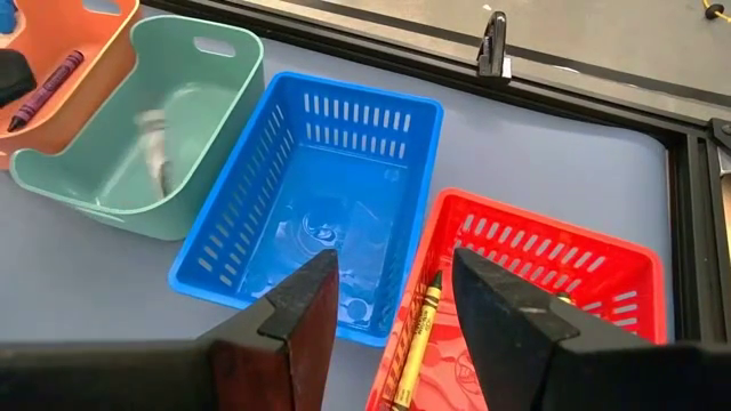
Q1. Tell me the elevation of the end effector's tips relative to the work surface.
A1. approx. 123 mm

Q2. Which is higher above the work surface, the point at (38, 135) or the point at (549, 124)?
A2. the point at (38, 135)

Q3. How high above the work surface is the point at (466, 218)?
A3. approx. 45 mm

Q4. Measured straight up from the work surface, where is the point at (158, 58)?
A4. approx. 38 mm

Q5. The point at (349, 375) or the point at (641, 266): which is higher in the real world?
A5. the point at (641, 266)

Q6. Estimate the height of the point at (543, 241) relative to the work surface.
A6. approx. 45 mm

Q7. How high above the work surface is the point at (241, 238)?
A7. approx. 20 mm

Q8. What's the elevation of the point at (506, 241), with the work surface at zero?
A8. approx. 37 mm

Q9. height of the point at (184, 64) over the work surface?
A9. approx. 29 mm

